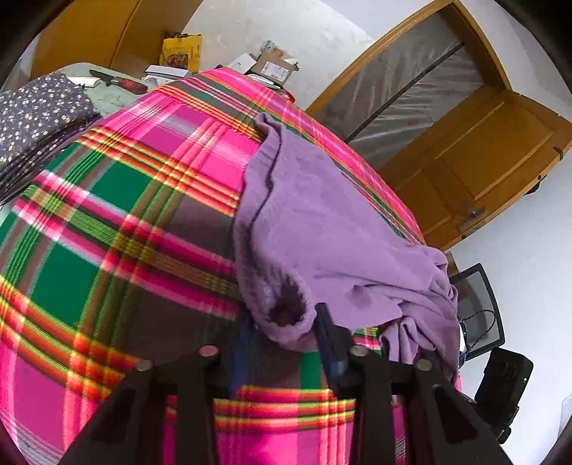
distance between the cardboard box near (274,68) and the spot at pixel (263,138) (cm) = 98.8
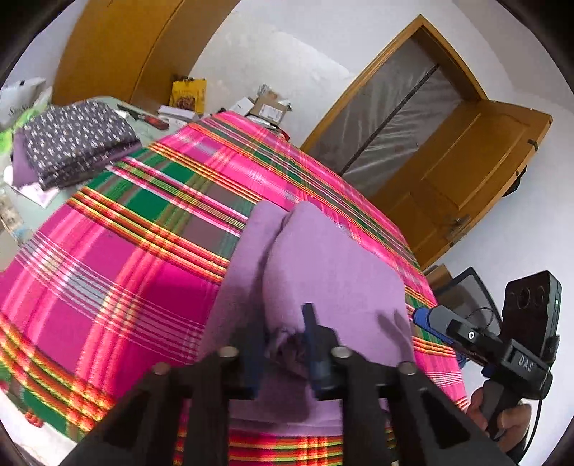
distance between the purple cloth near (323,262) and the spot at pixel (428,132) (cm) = 204.7
